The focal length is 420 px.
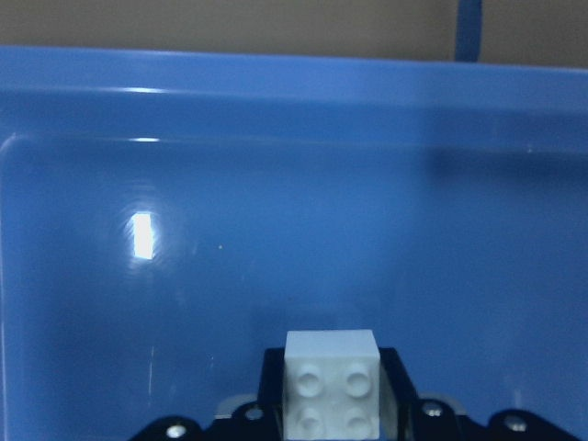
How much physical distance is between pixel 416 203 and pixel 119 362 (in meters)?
0.130

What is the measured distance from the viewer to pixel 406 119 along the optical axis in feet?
0.494

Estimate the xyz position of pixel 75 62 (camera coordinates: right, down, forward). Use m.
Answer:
(-0.068, -0.048, 0.129)

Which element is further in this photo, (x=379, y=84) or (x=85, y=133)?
(x=85, y=133)

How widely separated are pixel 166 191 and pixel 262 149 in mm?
39

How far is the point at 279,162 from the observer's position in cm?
15.9

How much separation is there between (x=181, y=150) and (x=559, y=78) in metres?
0.128

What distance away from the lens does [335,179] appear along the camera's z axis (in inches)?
6.29

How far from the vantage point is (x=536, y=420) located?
103mm

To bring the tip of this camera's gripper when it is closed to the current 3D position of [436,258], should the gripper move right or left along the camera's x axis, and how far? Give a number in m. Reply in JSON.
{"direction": "right", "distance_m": 0.042}

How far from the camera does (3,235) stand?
0.158 meters

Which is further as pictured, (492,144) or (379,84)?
(492,144)

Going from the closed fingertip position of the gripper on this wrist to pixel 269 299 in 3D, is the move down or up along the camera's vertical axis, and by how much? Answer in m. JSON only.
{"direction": "up", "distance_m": 0.028}

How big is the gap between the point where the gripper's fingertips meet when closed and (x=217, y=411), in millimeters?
47

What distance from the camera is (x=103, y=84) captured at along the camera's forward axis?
0.436 feet

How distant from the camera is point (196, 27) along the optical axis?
15.4 centimetres

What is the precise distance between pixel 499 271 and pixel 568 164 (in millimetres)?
48

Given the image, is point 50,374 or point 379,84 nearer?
point 379,84

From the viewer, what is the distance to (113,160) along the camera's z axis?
15.7 cm

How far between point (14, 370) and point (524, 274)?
0.661 feet

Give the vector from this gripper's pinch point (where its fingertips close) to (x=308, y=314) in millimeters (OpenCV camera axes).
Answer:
(-8, -22, 4)

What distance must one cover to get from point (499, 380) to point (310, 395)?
8.3 centimetres

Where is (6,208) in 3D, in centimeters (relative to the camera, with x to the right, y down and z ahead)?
(-10.8, -0.4, 15.7)

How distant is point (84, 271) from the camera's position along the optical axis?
0.161 metres

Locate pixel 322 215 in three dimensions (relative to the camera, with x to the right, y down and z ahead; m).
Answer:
(0.009, -0.002, 0.161)
